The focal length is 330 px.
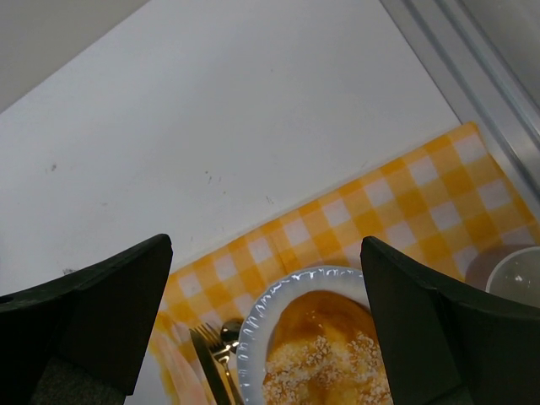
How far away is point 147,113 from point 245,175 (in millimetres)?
181

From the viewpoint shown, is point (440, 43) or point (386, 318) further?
point (440, 43)

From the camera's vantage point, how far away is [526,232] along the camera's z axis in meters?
0.330

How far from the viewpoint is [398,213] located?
1.173ft

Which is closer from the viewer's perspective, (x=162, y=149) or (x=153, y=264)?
(x=153, y=264)

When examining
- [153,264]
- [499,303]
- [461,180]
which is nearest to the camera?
[499,303]

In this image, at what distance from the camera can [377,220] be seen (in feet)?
1.190

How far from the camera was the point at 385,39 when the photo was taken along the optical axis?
392mm

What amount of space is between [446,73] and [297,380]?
0.364 metres

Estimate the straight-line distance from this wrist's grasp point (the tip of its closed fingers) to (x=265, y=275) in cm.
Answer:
24.7

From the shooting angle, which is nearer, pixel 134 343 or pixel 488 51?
pixel 134 343

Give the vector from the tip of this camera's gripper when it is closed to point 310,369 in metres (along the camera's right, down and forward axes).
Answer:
(0.033, 0.121, 0.123)

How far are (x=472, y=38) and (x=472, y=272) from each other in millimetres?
268

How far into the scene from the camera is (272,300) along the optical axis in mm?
360

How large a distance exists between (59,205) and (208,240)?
0.260 m

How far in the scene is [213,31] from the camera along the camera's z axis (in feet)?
1.500

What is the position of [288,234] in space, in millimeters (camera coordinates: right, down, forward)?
(12, 40, 382)

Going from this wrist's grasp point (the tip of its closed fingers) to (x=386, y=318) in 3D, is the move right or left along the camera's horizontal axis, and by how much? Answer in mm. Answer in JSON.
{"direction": "right", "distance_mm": 43}

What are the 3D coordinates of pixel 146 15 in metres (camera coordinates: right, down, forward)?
(-0.197, -0.277, 0.492)

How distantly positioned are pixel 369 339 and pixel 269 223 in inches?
6.77

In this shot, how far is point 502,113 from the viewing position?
1.188 feet

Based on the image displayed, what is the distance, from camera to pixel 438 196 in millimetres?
349

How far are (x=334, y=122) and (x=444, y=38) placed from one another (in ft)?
0.533

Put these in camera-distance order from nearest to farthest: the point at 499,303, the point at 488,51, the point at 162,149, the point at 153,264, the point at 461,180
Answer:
the point at 499,303 → the point at 153,264 → the point at 461,180 → the point at 488,51 → the point at 162,149

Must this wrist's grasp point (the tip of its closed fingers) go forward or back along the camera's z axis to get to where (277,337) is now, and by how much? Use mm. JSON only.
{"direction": "forward", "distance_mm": 163}

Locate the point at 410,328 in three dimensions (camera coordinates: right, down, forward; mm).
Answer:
(37, 36, 91)

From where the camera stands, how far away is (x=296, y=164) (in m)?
0.407
